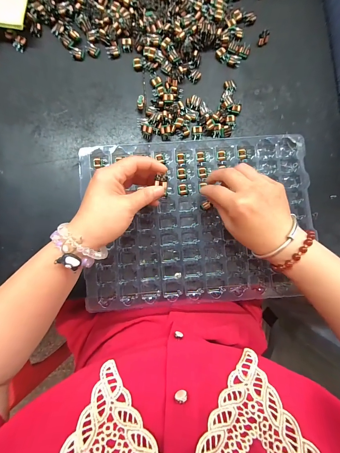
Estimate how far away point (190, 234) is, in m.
0.305
